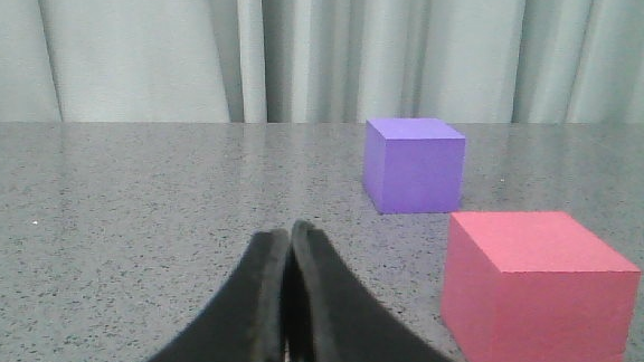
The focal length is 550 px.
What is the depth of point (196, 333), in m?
0.076
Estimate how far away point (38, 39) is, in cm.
62.5
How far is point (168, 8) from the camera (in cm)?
62.4
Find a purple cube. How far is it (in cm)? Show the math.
Position in the image: (414, 158)
Edges: (363, 165), (462, 165)
Apparent span = 462 - 363 = 99 px
Physical span ≈ 7.9 cm
Depth = focal length · physical span / apparent span = 550 · 7.9 / 99 = 43.9 cm
